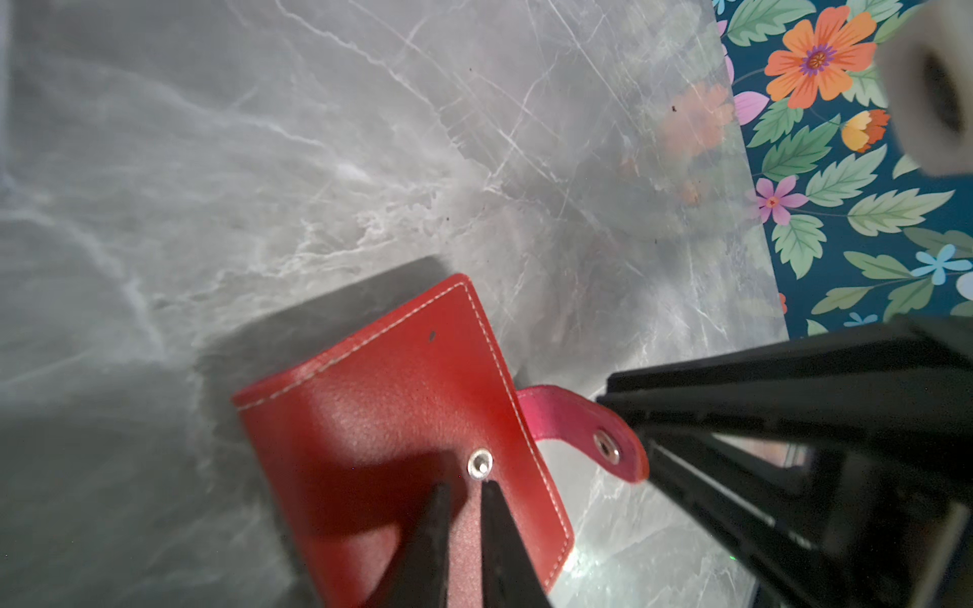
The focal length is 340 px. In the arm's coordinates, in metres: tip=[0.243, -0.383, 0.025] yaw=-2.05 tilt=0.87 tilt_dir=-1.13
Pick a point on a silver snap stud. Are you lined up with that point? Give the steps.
Silver snap stud: pixel (480, 464)
Where the gripper would land if it went straight down: (459, 499)
Offset right in the picture ≈ 0.007 m
Offset up in the picture ≈ 0.008 m
Picture right, in the arm's axes = (cos(yaw), sin(yaw)) = (cos(-2.05), sin(-2.05)) = (-0.461, -0.887)
Picture up, in the arm's axes = (-sin(yaw), cos(yaw)) = (0.887, -0.461)
Move = offset right · picture right + offset up · picture up = 0.007 · (-0.461, -0.887) + 0.008 · (0.887, -0.461) = (0.004, -0.010) m
Goal = tip + move = (0.243, -0.383) + (0.004, -0.010) = (0.247, -0.393) m
Length of the move = √(0.004² + (-0.010)²) = 0.011 m
Lined up (within 0.02 m)? 0.011 < 0.02, so yes
